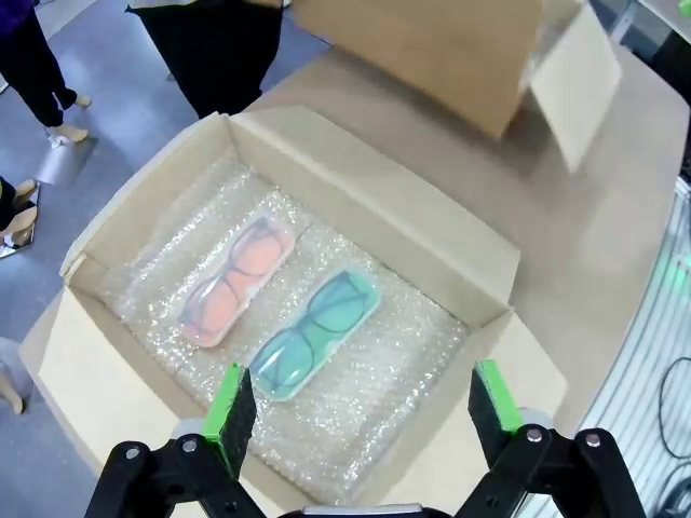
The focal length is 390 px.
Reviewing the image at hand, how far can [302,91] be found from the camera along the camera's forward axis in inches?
20.70

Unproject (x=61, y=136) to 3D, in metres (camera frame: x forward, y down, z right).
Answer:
(1.509, -0.639, -1.412)

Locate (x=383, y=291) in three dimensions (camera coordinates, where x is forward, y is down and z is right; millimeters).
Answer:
(427, 29, 42)

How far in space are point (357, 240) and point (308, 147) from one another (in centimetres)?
11.3

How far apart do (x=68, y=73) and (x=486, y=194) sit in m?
2.571

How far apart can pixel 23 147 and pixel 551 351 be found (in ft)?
8.217

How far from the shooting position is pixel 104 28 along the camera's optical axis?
6.354 ft

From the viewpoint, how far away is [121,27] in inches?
75.81

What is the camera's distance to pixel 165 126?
5.320 ft

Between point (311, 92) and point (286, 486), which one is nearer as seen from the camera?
point (286, 486)

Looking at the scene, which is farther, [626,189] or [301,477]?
[626,189]

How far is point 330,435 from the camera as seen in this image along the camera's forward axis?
0.378m

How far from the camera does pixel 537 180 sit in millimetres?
481

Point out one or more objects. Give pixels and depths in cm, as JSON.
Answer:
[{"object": "mint green case", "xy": [313, 331], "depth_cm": 38.1}, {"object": "pale pink case", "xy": [236, 278], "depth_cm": 43.3}]

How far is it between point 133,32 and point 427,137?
2.382m

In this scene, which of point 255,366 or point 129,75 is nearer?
point 255,366

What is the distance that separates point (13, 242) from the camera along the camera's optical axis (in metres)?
1.397

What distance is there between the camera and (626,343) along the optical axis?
1.797 ft
